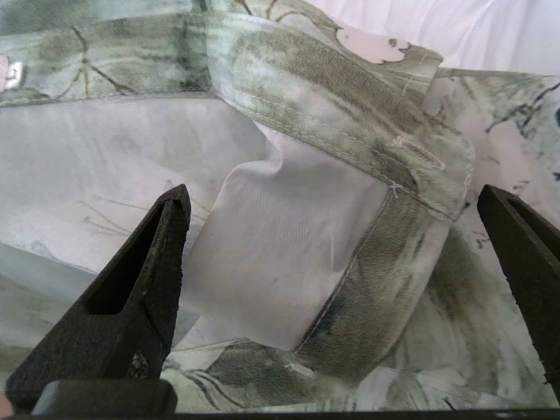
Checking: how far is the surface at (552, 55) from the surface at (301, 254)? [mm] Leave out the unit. 178
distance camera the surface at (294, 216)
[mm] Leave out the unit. 120
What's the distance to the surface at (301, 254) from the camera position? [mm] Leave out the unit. 119
